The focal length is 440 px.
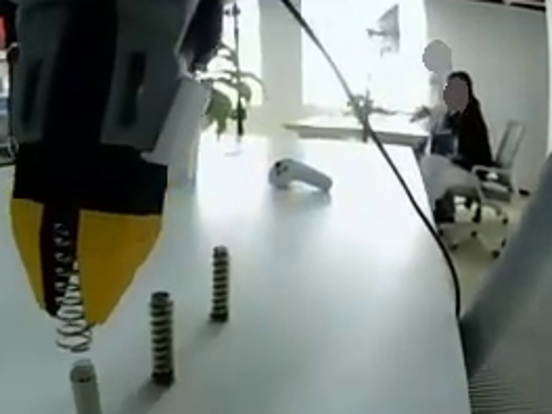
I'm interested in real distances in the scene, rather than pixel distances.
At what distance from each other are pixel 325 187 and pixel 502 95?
15.985ft

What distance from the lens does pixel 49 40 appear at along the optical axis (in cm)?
14.8

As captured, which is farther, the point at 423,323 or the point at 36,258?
the point at 423,323

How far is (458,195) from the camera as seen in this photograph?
3314mm

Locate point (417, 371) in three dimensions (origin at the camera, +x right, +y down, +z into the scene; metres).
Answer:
(0.101, 0.109, 0.281)

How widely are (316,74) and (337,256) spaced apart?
496.5 centimetres

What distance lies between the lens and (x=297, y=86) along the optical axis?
5245 millimetres

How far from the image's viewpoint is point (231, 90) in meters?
0.975

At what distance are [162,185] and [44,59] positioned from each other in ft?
0.233

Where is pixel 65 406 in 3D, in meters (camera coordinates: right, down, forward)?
(-0.118, 0.115, 0.216)

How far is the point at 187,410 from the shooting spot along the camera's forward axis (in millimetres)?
228

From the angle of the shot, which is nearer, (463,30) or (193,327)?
(193,327)

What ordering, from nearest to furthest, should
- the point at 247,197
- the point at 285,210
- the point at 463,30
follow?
the point at 285,210 < the point at 247,197 < the point at 463,30

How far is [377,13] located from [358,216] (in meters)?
4.983

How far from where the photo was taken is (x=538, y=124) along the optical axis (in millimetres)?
4627

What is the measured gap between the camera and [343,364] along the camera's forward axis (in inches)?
11.24

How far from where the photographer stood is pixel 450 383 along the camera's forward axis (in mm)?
266
